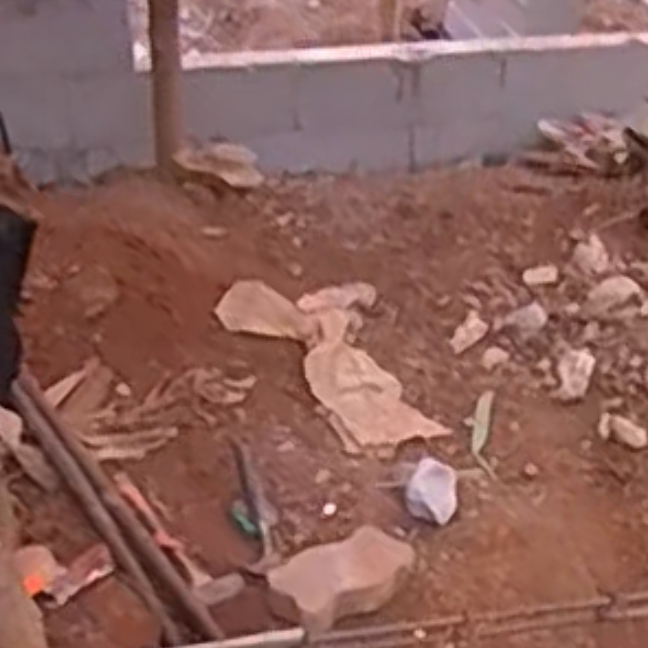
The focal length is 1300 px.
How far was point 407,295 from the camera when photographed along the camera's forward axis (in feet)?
8.83

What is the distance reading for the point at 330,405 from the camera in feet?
7.68

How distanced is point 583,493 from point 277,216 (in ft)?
3.62

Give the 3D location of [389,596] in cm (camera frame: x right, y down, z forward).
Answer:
(9.9, 41.7, 197.2)

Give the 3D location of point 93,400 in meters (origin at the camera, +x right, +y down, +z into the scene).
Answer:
(-0.382, 0.133, 2.250)

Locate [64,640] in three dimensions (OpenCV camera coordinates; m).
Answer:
(-0.339, 0.417, 1.732)

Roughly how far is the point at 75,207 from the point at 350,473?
939mm

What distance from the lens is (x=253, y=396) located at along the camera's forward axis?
2353 mm

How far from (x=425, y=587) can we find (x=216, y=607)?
32.4 cm

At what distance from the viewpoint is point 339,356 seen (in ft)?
8.05

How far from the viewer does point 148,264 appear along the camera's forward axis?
8.575 feet

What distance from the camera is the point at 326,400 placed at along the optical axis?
2.36 m

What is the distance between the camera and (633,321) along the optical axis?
2.52 m

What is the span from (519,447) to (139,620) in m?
0.79

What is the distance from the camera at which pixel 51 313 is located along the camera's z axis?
2374mm

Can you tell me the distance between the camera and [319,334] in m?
2.51
